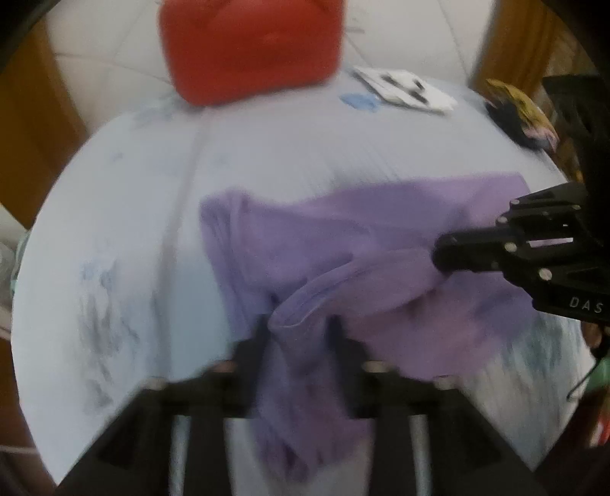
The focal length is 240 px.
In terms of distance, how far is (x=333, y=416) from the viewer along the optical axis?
0.14m

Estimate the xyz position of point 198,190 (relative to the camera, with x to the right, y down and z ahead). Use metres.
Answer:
(-0.115, -0.077, 0.236)

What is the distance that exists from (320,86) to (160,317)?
45.8 centimetres

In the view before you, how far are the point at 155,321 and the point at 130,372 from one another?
0.06 metres

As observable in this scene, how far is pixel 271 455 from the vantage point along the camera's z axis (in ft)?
0.42

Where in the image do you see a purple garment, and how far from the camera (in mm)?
[381,237], 200 mm

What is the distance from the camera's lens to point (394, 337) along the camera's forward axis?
161mm

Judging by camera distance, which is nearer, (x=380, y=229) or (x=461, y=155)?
(x=380, y=229)

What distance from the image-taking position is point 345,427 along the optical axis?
13.6 centimetres

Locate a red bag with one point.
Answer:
(252, 45)

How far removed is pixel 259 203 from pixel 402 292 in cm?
14.7

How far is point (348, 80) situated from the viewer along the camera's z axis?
0.39m

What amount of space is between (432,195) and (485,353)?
18.4 centimetres

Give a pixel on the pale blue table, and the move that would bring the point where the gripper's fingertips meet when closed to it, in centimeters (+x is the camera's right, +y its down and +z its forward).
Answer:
(266, 152), offset (-4.2, -16.6, 13.3)

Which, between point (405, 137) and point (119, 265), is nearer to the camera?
point (119, 265)

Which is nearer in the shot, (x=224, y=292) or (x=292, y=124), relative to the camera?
(x=224, y=292)

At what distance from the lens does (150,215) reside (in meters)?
0.22

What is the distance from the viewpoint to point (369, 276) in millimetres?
164

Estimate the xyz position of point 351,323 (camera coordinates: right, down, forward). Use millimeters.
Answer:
(36, 46, 163)

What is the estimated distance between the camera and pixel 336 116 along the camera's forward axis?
0.31 metres
